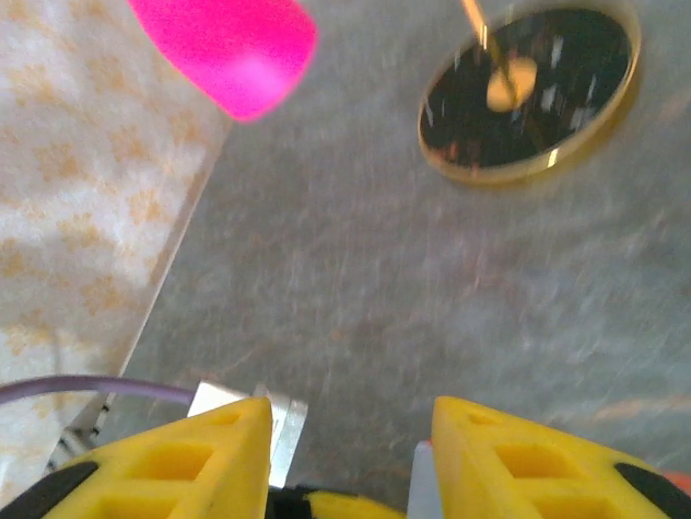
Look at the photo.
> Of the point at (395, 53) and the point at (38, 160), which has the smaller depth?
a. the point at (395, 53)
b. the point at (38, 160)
a.
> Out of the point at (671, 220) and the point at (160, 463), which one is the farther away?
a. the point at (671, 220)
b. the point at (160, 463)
a.
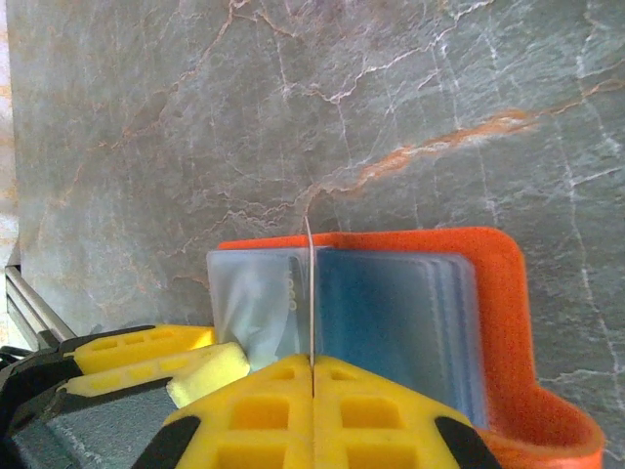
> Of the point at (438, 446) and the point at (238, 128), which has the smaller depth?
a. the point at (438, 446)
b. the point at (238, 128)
a.
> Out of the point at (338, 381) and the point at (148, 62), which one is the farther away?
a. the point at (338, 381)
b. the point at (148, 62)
b.
